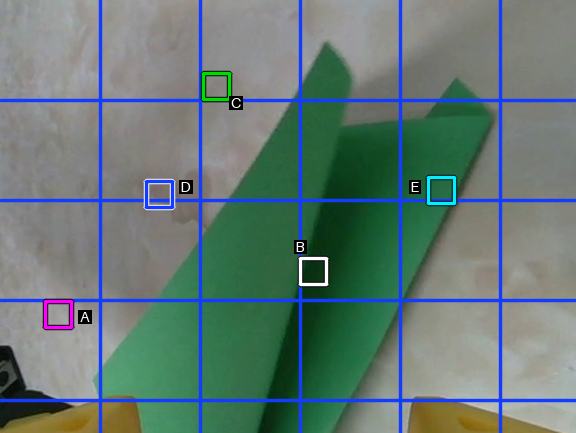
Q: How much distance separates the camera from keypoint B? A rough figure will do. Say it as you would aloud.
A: One hundred seventy-eight millimetres
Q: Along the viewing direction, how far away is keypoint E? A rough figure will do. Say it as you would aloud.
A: One hundred forty-four millimetres
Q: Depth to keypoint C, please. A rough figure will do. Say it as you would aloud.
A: Two hundred thirty-five millimetres
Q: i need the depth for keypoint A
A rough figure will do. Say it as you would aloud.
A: Four hundred eleven millimetres
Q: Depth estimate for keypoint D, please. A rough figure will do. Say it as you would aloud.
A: Two hundred seventy-seven millimetres
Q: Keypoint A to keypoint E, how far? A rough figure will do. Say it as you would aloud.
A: Three hundred fifty-six millimetres
